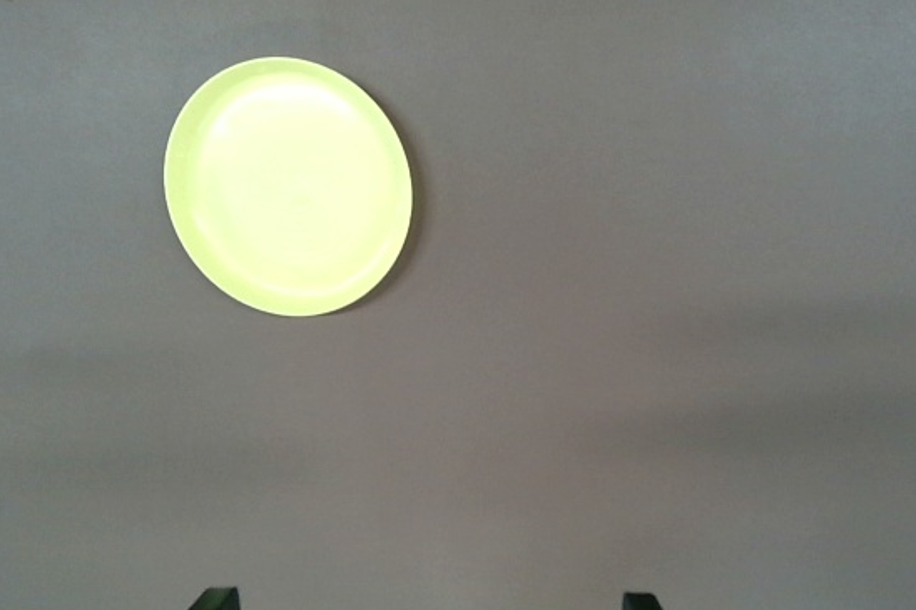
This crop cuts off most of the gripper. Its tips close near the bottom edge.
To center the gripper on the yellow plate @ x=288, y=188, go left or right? left
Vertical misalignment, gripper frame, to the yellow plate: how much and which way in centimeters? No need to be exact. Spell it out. up sixteen centimetres
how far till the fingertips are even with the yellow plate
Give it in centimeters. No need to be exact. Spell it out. thirty-five centimetres
